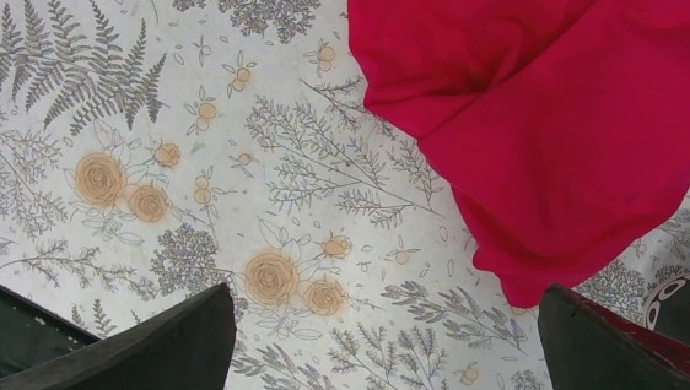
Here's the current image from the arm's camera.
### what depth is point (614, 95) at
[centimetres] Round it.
30 centimetres

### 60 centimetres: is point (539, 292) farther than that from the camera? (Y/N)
N

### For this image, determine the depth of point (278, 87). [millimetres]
380 millimetres

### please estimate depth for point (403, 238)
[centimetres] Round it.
37 centimetres

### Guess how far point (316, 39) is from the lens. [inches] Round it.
15 inches

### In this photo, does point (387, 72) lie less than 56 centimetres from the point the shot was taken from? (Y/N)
Y

